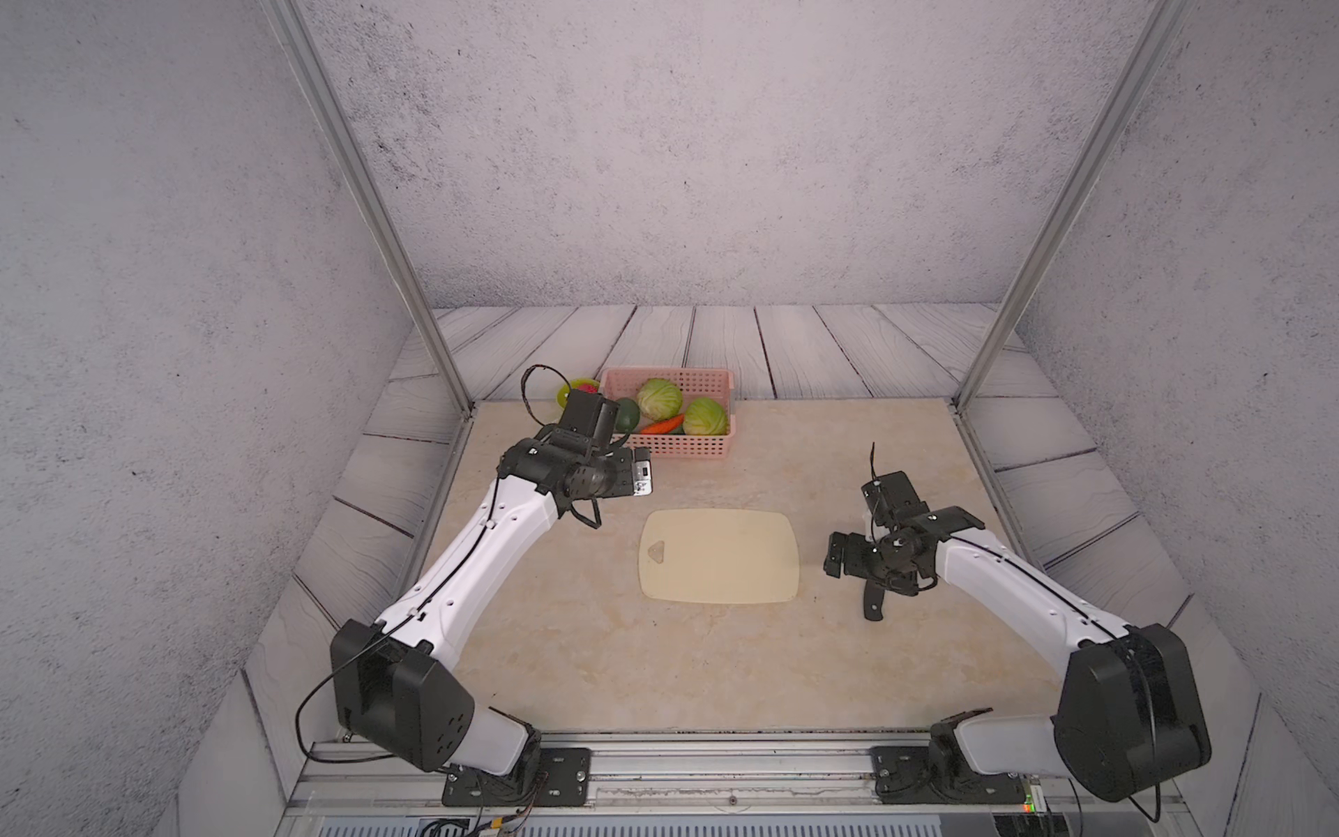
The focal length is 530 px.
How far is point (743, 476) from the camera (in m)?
1.11
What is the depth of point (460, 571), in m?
0.46
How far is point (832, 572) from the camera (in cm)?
79.9
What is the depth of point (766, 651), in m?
0.87
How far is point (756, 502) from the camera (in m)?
1.06
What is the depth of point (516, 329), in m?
1.12
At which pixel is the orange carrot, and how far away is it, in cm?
(664, 425), 115.3 cm
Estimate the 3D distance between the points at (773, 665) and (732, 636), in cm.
7.8
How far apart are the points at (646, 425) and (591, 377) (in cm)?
17.8
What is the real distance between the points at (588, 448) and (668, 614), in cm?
43.1
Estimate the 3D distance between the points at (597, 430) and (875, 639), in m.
0.60
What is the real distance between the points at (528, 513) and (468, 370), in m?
0.80
